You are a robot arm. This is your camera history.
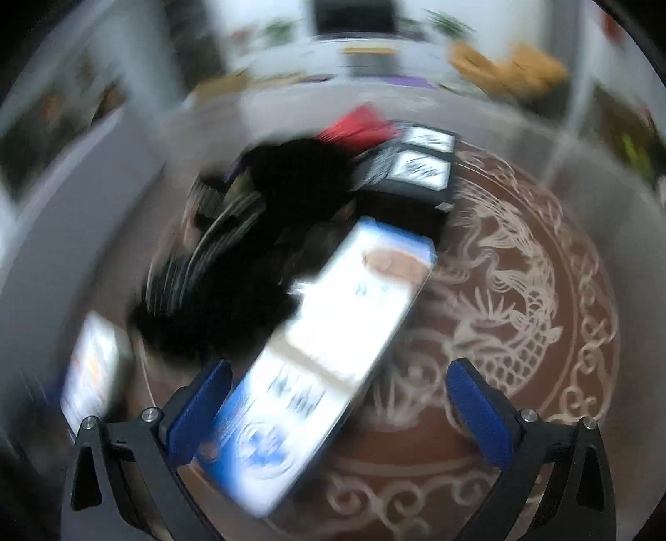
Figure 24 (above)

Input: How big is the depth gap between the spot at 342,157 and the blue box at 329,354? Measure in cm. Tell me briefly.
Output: 3.7 centimetres, approximately.
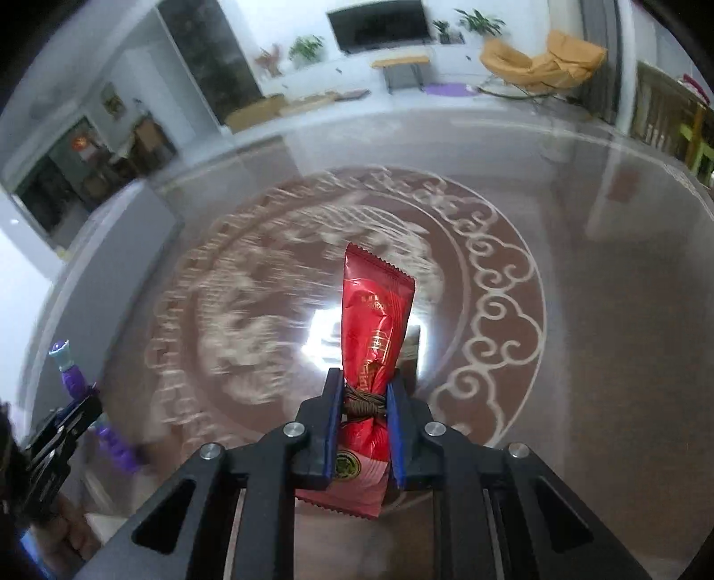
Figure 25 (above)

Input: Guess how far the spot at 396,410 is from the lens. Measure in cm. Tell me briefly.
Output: Looks like 8.9 centimetres.
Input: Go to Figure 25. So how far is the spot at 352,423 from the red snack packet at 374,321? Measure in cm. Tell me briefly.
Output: Roughly 4.2 centimetres in a straight line.
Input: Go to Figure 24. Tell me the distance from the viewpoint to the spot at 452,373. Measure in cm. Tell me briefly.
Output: Its depth is about 9.8 centimetres.
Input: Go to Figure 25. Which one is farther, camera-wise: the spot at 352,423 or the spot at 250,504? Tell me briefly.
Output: The spot at 352,423, I'd say.
